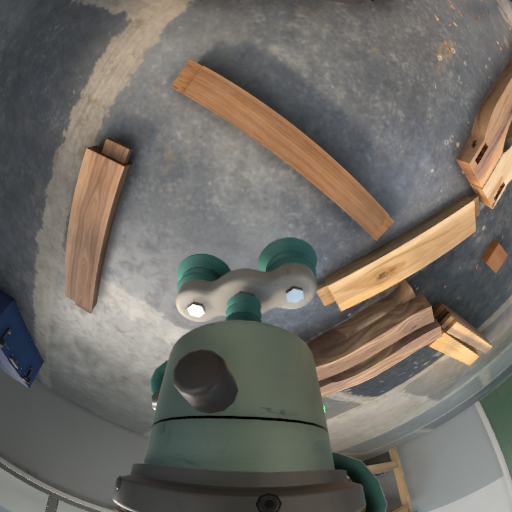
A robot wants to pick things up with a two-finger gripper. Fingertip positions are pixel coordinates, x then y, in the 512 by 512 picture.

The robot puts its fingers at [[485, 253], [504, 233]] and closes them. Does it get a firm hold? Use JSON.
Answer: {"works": false, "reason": "finger_hits_object"}

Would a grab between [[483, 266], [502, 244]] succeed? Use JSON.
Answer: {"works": true}

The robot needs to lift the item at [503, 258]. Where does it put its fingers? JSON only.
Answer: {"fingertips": [[485, 267], [501, 242]]}

